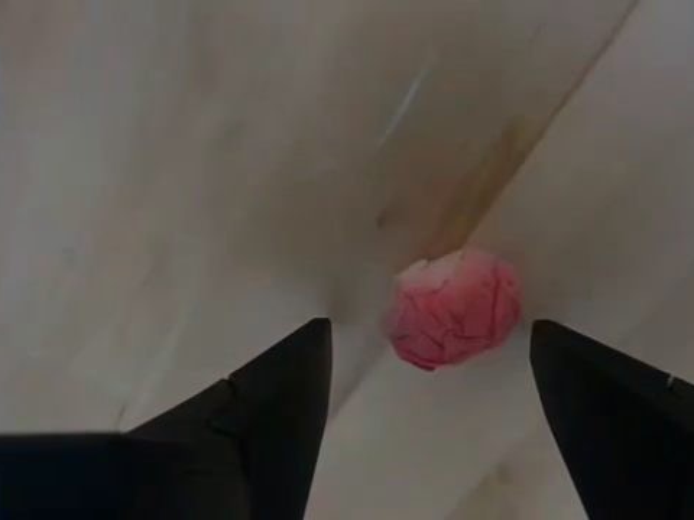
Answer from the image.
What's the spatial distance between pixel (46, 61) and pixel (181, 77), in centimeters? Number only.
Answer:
2.7
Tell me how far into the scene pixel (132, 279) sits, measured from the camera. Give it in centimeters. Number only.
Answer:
11.9
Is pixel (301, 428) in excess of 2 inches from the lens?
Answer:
Yes.
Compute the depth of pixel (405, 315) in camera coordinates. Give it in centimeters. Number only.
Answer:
9.6
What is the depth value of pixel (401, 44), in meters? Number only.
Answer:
0.091
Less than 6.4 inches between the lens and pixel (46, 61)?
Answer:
Yes.
